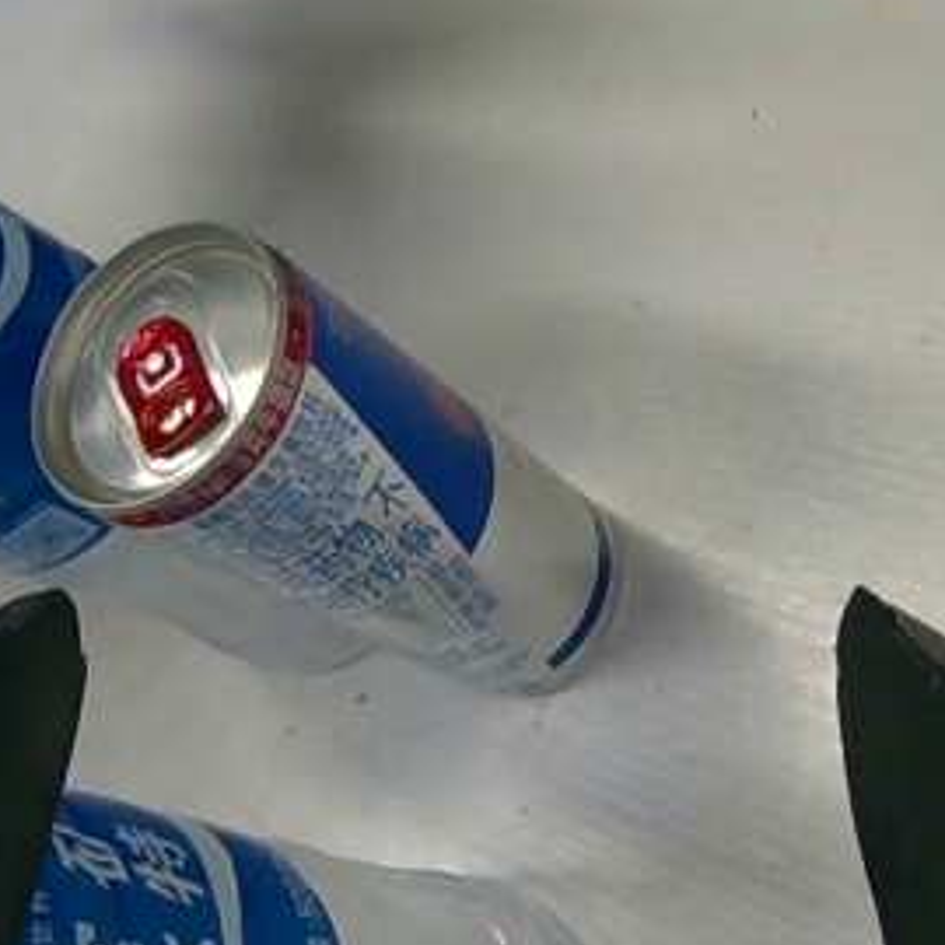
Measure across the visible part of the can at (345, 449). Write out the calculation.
True size ≈ 4.7 cm
Endpoints: (275, 590), (398, 346)
Size in pixels = sqrt((398 - 275)^2 + (590 - 346)^2) = 273 px
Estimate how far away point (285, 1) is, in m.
0.45
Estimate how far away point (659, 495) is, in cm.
32.2
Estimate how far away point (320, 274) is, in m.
0.40
